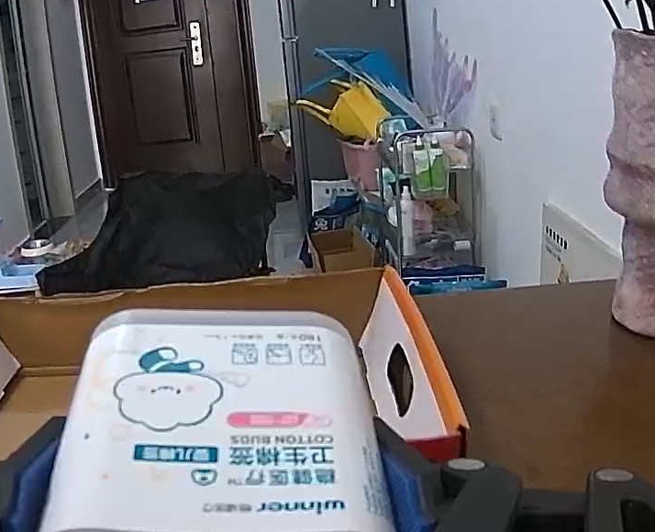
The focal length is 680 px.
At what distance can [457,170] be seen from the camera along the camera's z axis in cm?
200.3

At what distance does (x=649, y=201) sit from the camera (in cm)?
48.2

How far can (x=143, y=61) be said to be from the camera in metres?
4.500

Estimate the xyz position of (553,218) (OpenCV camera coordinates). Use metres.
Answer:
(0.504, -0.103, 1.458)

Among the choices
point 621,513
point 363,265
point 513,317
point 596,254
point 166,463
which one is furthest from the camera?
point 363,265

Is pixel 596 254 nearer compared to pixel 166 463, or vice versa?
pixel 166 463

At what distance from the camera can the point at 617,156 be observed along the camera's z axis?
1.666ft

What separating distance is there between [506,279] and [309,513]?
182.9cm

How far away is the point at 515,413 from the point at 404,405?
9.3 centimetres

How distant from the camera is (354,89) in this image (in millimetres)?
2639

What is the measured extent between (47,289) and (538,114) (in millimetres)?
1242

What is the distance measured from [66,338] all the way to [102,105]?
4459mm

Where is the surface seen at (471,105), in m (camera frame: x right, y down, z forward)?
(0.458, -0.498, 2.075)

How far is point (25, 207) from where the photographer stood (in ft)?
11.099

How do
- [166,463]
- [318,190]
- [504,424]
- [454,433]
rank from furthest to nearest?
[318,190], [504,424], [454,433], [166,463]

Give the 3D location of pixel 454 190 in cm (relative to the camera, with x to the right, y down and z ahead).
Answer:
(38.2, -22.3, 201.3)

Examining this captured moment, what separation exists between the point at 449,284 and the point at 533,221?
1.231 ft

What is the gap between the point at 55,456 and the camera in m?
0.107

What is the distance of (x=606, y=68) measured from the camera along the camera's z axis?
1141 millimetres

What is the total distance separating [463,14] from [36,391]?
1899 mm

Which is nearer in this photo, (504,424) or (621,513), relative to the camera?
(621,513)

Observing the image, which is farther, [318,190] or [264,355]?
[318,190]

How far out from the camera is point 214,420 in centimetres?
11.2
